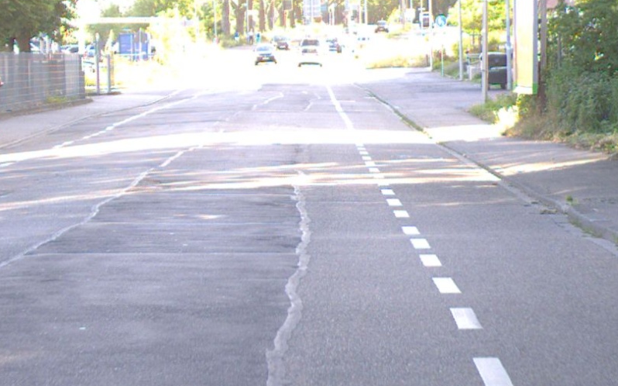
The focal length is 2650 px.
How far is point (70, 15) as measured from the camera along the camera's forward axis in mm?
75332

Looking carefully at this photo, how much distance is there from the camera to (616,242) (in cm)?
1973

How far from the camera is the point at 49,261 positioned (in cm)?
1799

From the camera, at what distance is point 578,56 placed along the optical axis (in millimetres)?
45756

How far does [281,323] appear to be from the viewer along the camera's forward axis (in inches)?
545

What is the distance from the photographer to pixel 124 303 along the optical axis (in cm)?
1472

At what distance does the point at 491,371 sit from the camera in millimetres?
12013

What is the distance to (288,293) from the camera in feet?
50.2

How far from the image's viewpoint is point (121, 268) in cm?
1704
